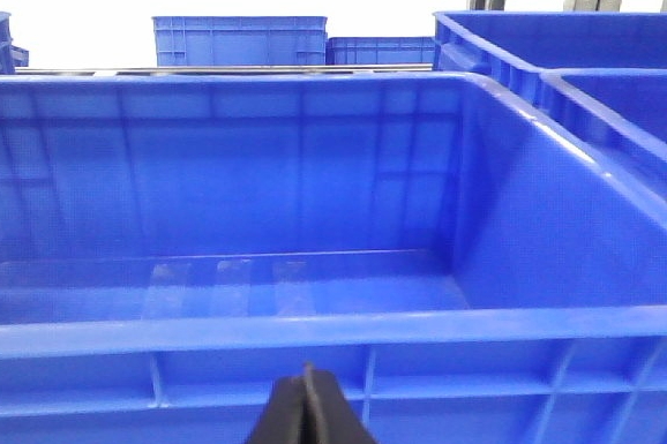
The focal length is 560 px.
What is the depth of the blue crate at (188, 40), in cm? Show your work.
Physical size ≈ 31.1 cm
Edges: (156, 40), (324, 40)
Size in the image = 324 - 156 = 168 px
Depth = focal length · physical size / size in the image = 560 · 31.1 / 168 = 103.7 cm
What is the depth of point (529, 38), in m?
0.686
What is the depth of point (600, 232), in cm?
27.3
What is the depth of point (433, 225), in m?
0.474
